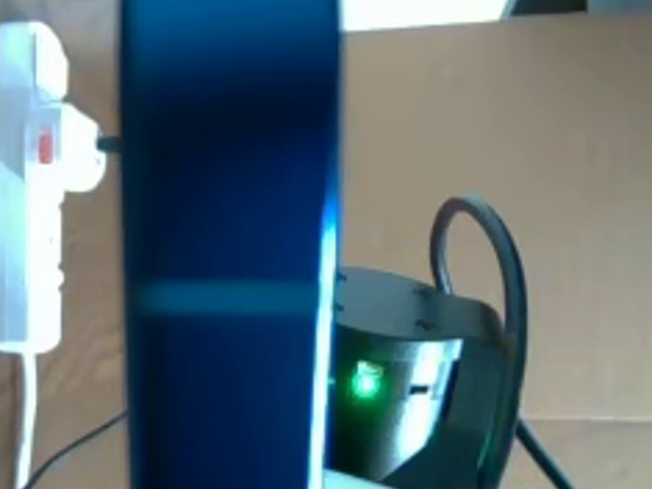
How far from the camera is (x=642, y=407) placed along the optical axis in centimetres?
95.4

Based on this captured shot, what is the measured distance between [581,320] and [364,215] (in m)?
0.245

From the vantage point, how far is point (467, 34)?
0.985 meters

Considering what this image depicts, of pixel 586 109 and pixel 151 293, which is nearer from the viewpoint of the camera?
pixel 151 293

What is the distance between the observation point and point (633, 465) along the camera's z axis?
3.126 ft

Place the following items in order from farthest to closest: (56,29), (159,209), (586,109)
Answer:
1. (586,109)
2. (56,29)
3. (159,209)

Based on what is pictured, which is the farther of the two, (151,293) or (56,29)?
(56,29)

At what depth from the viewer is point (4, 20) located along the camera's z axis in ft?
1.844

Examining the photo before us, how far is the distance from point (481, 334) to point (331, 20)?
0.740 ft

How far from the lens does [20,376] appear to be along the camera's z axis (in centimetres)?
57.5

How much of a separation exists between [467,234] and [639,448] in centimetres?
27.5

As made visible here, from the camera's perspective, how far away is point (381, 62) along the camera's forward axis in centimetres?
99.1

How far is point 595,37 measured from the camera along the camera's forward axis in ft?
3.187

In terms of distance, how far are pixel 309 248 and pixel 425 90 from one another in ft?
3.132

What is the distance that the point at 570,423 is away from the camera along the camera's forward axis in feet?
3.150

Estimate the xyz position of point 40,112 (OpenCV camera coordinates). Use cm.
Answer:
(-17.5, -8.0, 53.5)

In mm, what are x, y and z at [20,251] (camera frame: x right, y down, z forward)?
(-190, 4, 541)

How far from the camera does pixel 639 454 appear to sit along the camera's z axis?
95.3 cm

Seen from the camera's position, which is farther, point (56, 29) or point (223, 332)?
point (56, 29)

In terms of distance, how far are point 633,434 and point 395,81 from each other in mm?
437

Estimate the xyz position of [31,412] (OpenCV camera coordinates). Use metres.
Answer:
(-0.195, 0.111, 0.573)

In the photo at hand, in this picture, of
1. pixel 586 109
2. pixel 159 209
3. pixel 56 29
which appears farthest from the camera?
pixel 586 109
